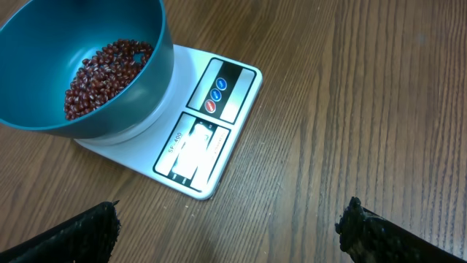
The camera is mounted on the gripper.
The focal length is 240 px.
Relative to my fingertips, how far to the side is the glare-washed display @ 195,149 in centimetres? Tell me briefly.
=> Looks like 3.8 cm to the left.
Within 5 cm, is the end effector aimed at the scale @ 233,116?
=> Yes
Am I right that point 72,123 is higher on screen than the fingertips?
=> Yes.
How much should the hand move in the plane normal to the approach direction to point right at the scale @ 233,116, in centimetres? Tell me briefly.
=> Move 0.1 cm to the left and 2.1 cm down.
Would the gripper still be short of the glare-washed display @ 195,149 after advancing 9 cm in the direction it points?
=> Yes
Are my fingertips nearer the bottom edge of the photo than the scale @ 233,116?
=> Yes.
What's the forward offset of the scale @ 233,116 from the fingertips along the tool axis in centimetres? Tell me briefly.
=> About 15.6 cm along the axis.
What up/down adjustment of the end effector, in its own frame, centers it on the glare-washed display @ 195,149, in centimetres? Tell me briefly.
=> Move the gripper 4.6 cm down.
